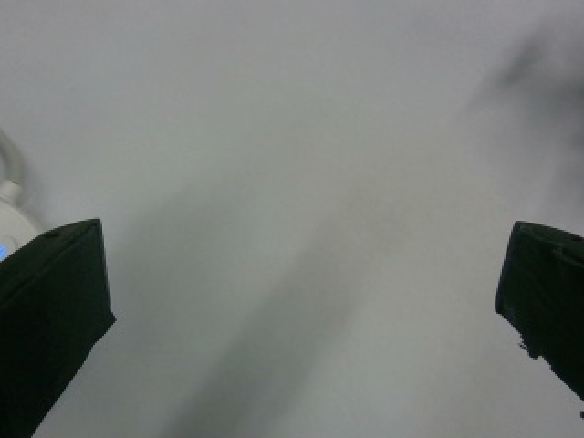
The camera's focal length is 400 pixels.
Measured from the camera, the farther of the surface at (x=165, y=50) and the surface at (x=400, y=22) is the surface at (x=400, y=22).
The z-distance from the camera to the surface at (x=334, y=192) is 25 centimetres.
The depth at the surface at (x=528, y=176) is 28 centimetres.
